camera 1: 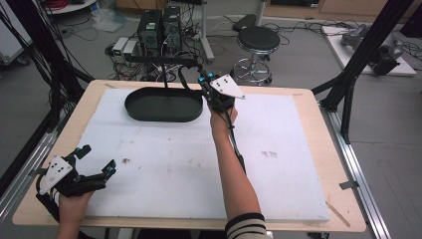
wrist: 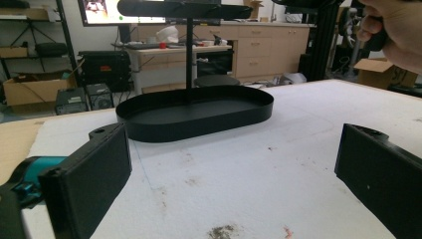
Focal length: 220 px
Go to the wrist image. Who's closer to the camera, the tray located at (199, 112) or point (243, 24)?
The tray located at (199, 112)
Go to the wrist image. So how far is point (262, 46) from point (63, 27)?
232cm
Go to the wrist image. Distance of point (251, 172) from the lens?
25cm
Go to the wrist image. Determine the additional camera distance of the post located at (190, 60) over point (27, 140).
9cm
